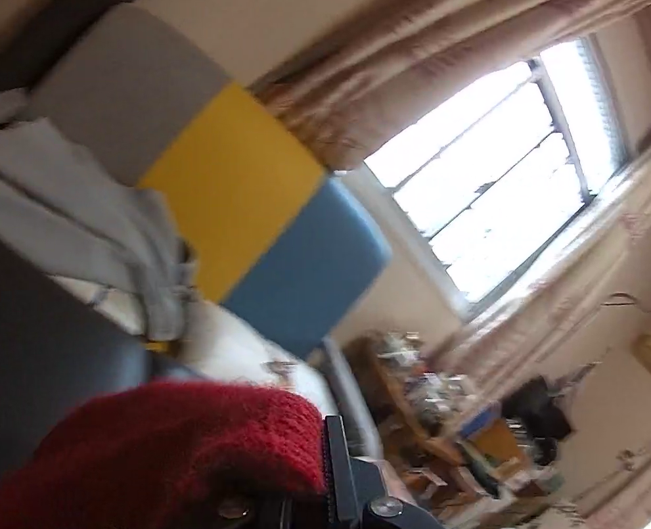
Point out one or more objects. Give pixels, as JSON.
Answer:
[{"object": "red knitted garment", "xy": [159, 485]}]

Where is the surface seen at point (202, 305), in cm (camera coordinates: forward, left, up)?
(97.2, 30.5, -9.8)

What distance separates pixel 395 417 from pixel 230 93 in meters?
1.234

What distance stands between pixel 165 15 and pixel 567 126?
1.723 m

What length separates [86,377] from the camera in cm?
37.4

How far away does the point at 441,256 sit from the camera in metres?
1.781

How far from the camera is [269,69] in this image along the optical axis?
3.661 feet

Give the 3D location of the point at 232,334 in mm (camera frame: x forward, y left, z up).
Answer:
(934, 220, -165)

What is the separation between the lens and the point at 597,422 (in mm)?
2542

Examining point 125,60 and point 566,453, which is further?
point 566,453

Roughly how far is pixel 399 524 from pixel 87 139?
1.003m

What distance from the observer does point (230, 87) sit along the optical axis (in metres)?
0.937

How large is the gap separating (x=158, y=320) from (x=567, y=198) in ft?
6.521

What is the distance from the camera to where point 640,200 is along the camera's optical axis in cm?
164.6

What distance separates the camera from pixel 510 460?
2.061 m

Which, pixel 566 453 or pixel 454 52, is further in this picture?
pixel 566 453

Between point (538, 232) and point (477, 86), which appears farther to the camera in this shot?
point (538, 232)

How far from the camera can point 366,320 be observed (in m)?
1.709
